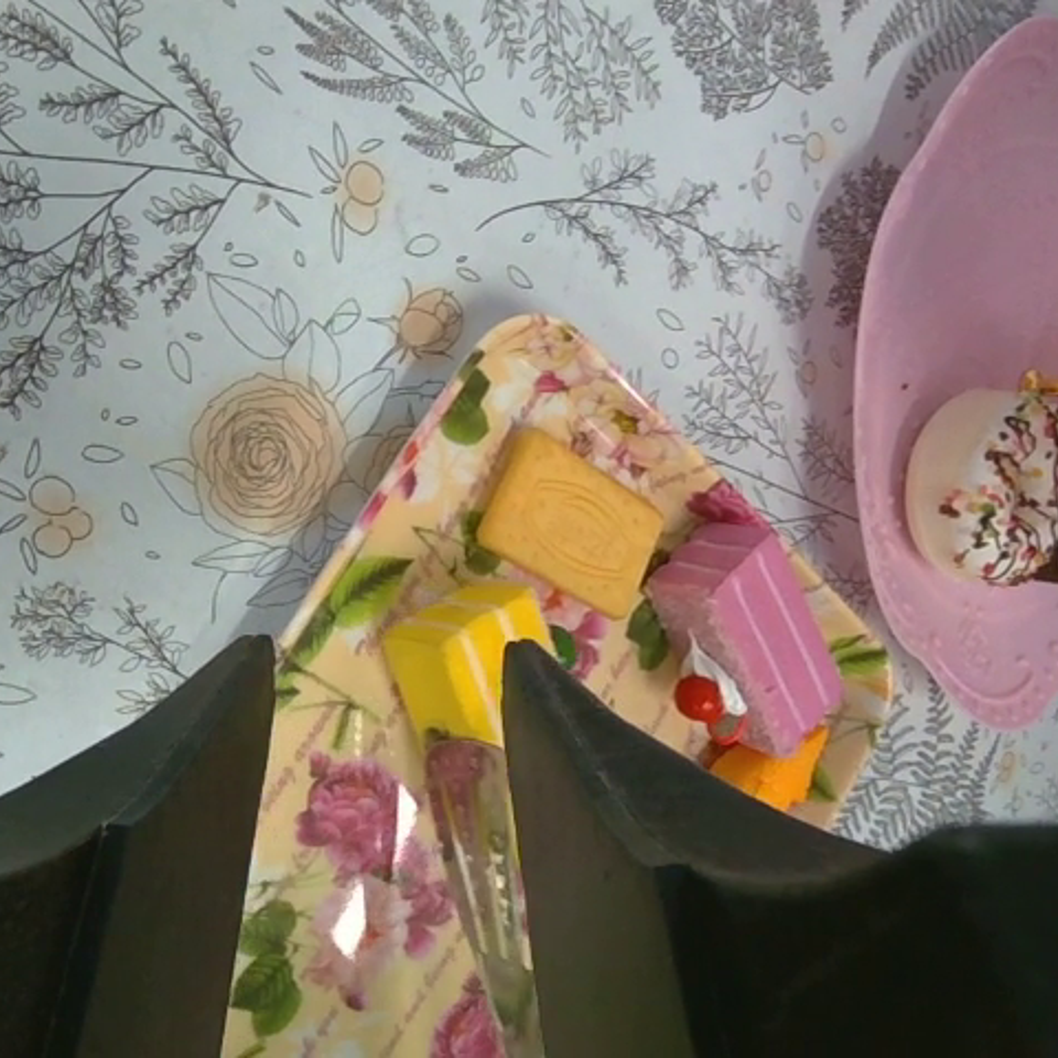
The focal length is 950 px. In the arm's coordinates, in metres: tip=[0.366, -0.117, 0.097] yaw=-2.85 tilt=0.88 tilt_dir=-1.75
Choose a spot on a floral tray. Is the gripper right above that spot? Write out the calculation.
Floral tray: pixel (355, 968)
Spot straight below the gripper: (213, 577)
Gap right in the picture ≈ 0.035 m
Gap up in the picture ≈ -0.109 m
Picture right, in the arm's axes = (cos(yaw), sin(yaw)) = (cos(-2.85), sin(-2.85)) = (-0.958, -0.287)
Picture up, in the arm's axes = (-sin(yaw), cos(yaw)) = (0.287, -0.958)
Move = gap right × picture right + gap up × picture up = 0.035 × (-0.958, -0.287) + (-0.109) × (0.287, -0.958) = (-0.065, 0.094) m
Target = tip + move = (0.366, -0.117) + (-0.065, 0.094) = (0.301, -0.023) m
Distance to move = √((-0.065)² + 0.094²) = 0.114 m
Lined up (within 0.02 m)? 0.114 ≥ 0.02, so no
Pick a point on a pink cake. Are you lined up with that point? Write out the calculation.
Pink cake: pixel (726, 589)
Spot straight below the gripper: (213, 577)
Gap right in the picture ≈ 0.137 m
Gap up in the picture ≈ -0.009 m
Picture right, in the arm's axes = (cos(yaw), sin(yaw)) = (cos(-2.85), sin(-2.85)) = (-0.958, -0.287)
Picture up, in the arm's axes = (-sin(yaw), cos(yaw)) = (0.287, -0.958)
Move = gap right × picture right + gap up × picture up = 0.137 × (-0.958, -0.287) + (-0.009) × (0.287, -0.958) = (-0.134, -0.031) m
Target = tip + move = (0.366, -0.117) + (-0.134, -0.031) = (0.232, -0.148) m
Distance to move = √((-0.134)² + (-0.031)²) = 0.138 m
Lined up (within 0.02 m)? 0.138 ≥ 0.02, so no
